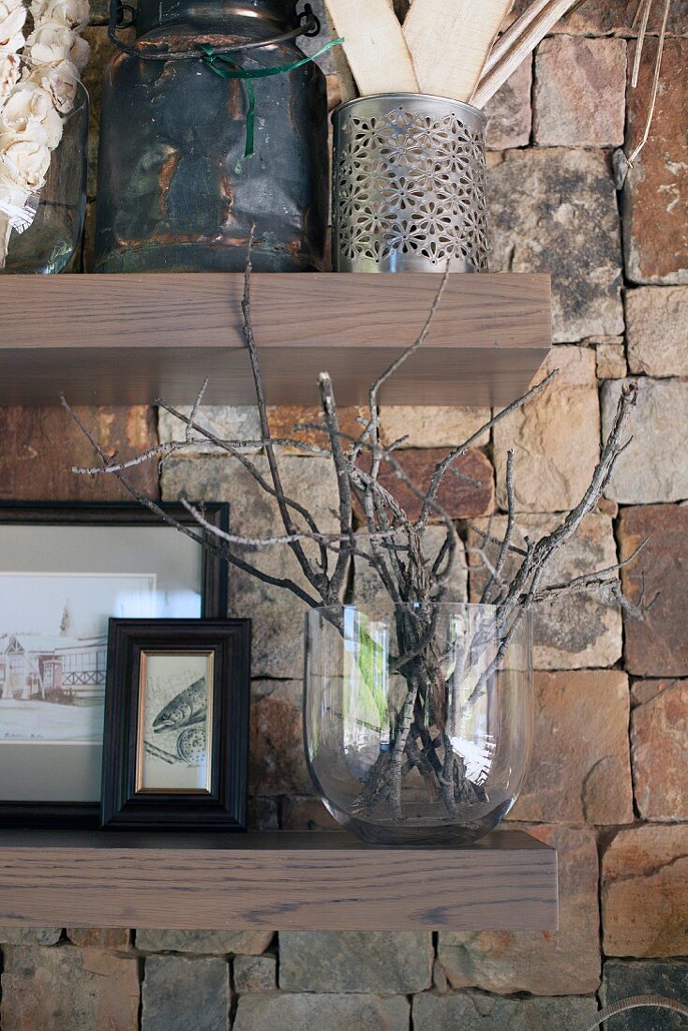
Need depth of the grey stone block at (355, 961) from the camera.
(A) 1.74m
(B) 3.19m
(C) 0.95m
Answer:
(A)
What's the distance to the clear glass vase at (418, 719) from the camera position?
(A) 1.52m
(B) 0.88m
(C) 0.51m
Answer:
(A)
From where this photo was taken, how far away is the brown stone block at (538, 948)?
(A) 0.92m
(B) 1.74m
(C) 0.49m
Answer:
(B)
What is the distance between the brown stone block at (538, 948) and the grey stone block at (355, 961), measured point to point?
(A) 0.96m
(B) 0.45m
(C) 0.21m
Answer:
(C)
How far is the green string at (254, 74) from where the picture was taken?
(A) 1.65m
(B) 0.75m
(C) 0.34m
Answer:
(A)
